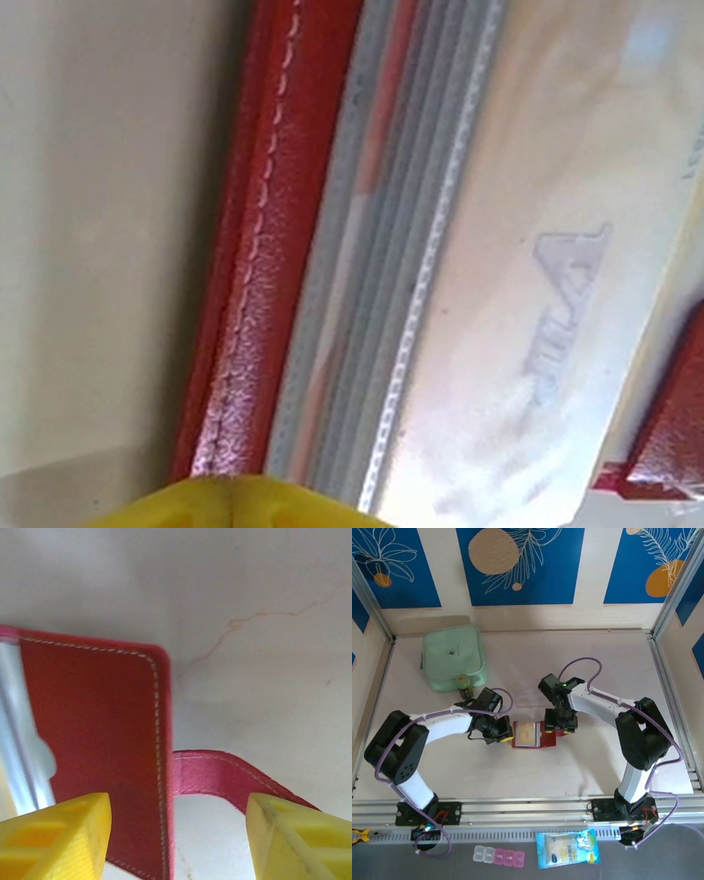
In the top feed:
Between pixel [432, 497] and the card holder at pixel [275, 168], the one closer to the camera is the card holder at pixel [275, 168].
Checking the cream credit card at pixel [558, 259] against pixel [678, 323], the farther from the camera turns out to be pixel [678, 323].
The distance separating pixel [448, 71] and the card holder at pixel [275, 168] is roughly 1.9 centimetres.
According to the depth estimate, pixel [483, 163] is 9.6 centimetres from the camera.
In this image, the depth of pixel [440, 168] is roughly 9.3 centimetres.
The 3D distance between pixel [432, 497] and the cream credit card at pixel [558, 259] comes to 3.5 centimetres.
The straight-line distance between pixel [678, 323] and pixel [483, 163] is 7.7 centimetres.
